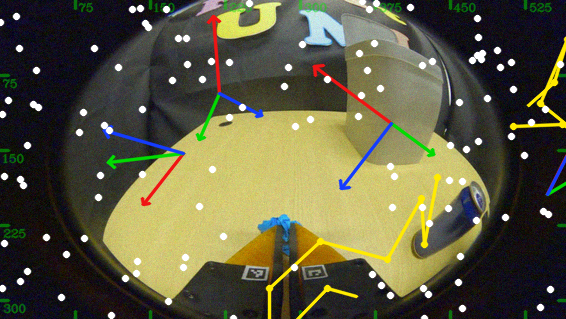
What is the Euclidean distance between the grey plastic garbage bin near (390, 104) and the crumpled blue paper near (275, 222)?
10.8 inches.
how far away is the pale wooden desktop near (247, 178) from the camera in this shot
10.0 inches.
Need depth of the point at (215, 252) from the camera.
5.2 inches.
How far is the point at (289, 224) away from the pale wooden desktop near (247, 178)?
5.5 inches.
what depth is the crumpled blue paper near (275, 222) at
5.7 inches.
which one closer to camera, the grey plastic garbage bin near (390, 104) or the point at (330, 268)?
The point at (330, 268).
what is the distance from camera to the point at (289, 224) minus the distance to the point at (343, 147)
-7.6 inches.
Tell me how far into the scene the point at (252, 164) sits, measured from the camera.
11.4 inches.
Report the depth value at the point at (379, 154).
9.9 inches.
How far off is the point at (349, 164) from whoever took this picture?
10.8 inches.
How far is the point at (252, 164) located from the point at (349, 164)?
7.7 inches.
